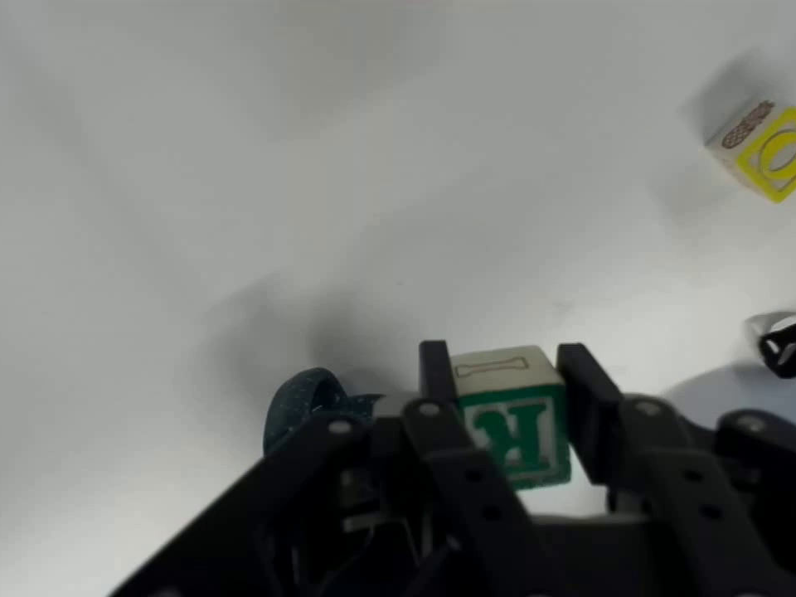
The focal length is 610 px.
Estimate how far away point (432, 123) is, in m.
0.282
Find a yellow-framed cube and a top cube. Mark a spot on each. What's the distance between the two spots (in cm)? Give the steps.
Yellow-framed cube: pixel (785, 155), depth ≈ 25.4 cm
Top cube: pixel (517, 440), depth ≈ 15.7 cm
Gap across the image ≈ 16.3 cm
Depth gap = 25.4 − 15.7 = 9.7 cm
Total distance = √(gap across the image² + depth gap²) = √(16.3² + 9.7²) = 19.0 cm
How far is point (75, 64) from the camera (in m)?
0.277
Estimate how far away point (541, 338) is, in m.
0.331
